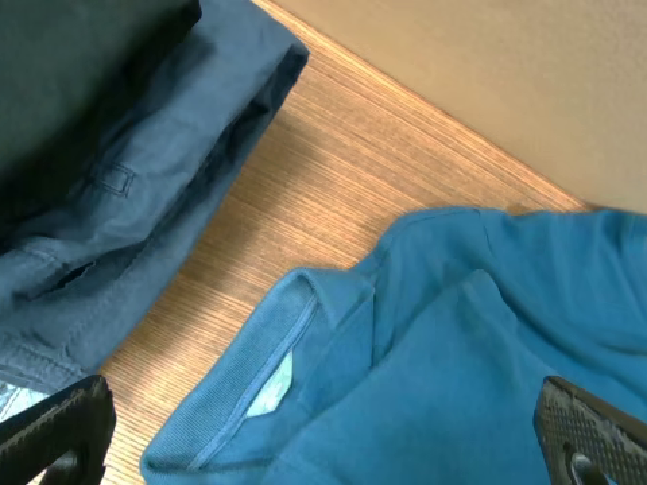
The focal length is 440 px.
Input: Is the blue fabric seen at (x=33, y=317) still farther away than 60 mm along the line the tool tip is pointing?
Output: Yep.
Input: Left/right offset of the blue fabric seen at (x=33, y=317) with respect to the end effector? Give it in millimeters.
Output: left by 138
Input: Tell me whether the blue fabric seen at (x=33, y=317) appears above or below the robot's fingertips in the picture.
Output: Above.
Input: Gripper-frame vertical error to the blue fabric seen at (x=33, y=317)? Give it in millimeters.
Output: down by 49
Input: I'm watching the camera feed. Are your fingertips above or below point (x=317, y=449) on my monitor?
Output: Above.
